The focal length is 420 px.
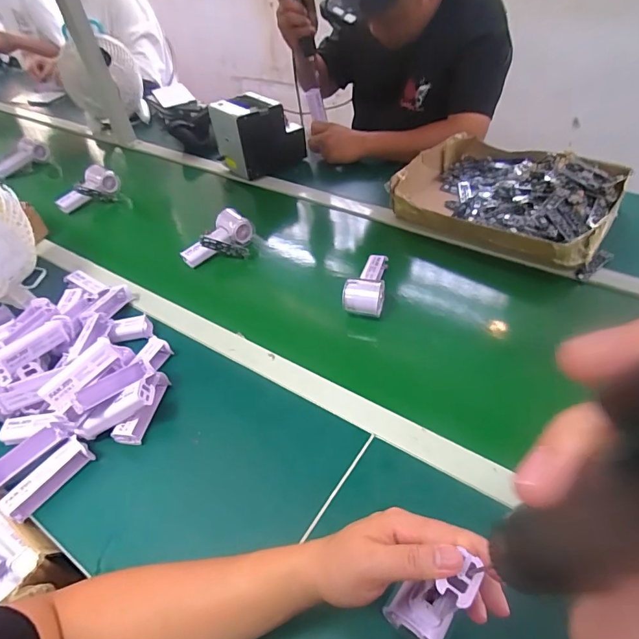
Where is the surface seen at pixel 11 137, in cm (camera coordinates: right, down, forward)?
(-155.7, -91.6, 229.4)

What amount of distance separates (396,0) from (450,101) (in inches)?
9.75

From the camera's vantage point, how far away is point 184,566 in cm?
35.8

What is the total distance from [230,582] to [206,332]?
0.41 m

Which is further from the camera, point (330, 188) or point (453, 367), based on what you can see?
point (453, 367)

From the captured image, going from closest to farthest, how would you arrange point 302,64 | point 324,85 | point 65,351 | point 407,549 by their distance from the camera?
point 407,549 < point 65,351 < point 302,64 < point 324,85

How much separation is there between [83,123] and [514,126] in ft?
5.42

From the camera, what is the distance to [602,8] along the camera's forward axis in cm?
142.8

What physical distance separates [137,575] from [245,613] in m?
0.11

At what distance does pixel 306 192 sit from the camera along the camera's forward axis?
1005 millimetres

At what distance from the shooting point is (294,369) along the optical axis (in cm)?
61.0

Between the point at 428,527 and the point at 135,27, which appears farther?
the point at 135,27

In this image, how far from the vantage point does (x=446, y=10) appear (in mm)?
1028

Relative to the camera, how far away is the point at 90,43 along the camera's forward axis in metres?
1.16

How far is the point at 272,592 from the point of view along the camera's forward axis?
1.026 feet

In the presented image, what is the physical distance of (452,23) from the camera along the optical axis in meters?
1.04

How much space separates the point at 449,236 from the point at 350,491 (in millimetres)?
532

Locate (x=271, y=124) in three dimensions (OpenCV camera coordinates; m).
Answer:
(-0.108, -0.453, 1.019)

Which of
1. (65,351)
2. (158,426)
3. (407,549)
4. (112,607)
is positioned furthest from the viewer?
(65,351)

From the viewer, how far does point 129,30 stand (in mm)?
1604

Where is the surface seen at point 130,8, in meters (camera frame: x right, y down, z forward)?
(-0.655, -1.084, 1.585)

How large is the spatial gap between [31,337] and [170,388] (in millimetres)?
204

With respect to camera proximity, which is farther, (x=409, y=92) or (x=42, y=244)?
(x=409, y=92)
